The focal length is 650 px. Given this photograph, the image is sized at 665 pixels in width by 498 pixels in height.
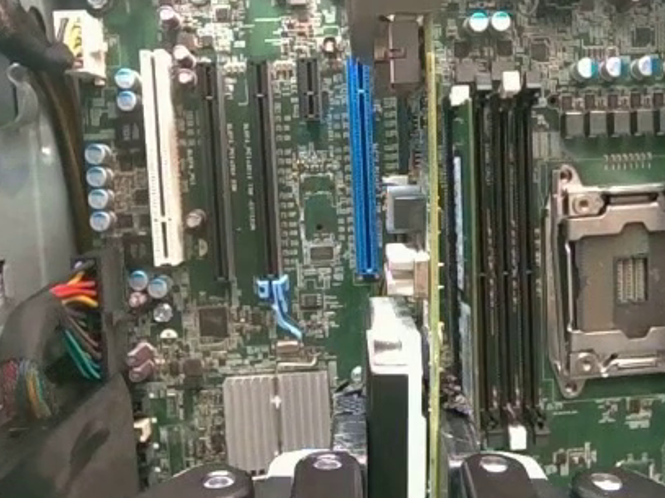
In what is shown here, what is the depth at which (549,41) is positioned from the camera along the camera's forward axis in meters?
0.265

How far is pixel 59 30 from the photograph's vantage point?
0.783ft

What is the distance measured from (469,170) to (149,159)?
12.7cm

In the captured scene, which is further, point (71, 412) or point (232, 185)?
point (232, 185)

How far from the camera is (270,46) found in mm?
266

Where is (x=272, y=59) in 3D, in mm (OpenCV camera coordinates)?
(-25, -79, 267)

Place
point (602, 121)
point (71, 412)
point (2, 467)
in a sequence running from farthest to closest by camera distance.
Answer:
point (602, 121) > point (71, 412) > point (2, 467)

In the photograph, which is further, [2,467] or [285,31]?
[285,31]

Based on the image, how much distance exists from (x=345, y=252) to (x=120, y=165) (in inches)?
3.97

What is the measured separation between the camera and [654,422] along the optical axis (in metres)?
0.287

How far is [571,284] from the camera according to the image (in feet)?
0.894

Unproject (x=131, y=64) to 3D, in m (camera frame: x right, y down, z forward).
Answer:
(-0.083, -0.076, 0.266)

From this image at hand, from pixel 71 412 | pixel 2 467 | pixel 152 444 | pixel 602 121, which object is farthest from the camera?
pixel 152 444

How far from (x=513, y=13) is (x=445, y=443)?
20.1 centimetres

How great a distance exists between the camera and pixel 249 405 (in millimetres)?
280

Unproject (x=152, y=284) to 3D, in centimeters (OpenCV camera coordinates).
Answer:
(-7.4, 1.5, 27.0)

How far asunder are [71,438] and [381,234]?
0.453 feet

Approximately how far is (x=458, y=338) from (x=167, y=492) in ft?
0.635

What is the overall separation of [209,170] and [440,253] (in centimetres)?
10.4

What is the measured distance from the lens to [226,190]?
271 mm

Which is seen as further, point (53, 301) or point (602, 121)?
point (602, 121)

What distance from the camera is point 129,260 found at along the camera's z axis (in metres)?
0.274

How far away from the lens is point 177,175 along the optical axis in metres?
0.269
